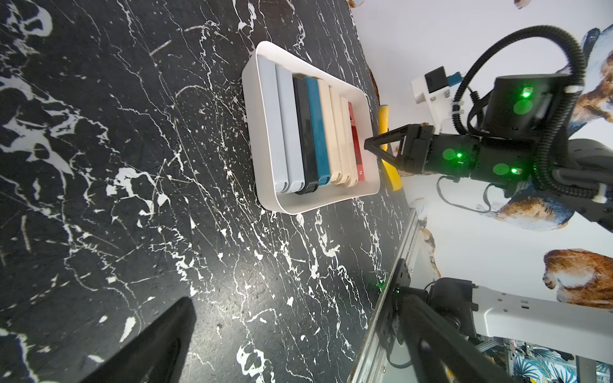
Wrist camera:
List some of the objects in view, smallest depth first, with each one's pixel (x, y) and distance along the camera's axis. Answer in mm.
white plastic bin: [256, 110]; 233 mm
black phone case: [309, 162]; 273 mm
blue phone case: [318, 131]; 291 mm
beige phone case: [332, 148]; 311 mm
beige phone case: [337, 109]; 333 mm
beige phone case: [353, 179]; 357 mm

